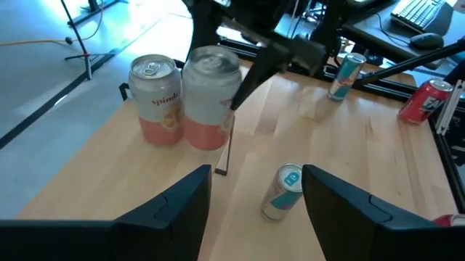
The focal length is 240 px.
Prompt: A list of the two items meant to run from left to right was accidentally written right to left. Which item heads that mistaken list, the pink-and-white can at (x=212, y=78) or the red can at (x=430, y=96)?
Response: The red can

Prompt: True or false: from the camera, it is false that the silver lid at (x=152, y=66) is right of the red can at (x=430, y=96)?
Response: True

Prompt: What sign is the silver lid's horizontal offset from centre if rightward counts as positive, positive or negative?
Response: Negative

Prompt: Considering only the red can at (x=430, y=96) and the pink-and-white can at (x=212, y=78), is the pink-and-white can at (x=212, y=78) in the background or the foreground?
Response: The foreground

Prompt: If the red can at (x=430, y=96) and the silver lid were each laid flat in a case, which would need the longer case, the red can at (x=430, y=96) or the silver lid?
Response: The red can

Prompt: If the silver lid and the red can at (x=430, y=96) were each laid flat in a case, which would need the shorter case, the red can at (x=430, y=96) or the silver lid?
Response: The silver lid

